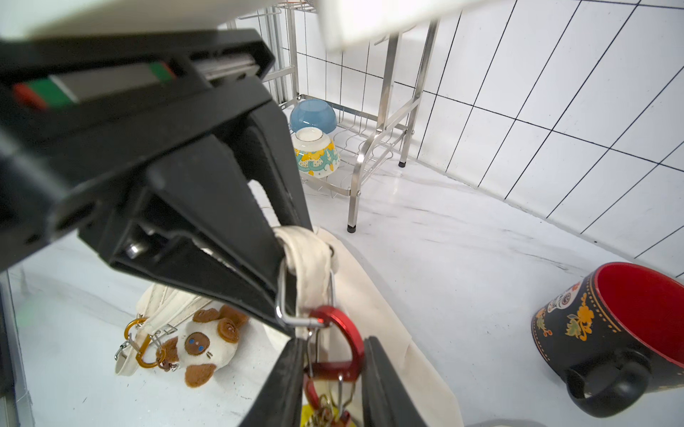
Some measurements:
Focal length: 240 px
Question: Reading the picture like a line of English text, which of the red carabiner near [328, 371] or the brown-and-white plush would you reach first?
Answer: The brown-and-white plush.

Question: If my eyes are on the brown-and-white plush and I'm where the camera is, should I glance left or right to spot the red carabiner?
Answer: Right.

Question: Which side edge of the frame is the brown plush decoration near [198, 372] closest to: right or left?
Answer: Left.

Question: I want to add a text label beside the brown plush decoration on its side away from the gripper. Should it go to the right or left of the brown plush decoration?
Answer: Left.

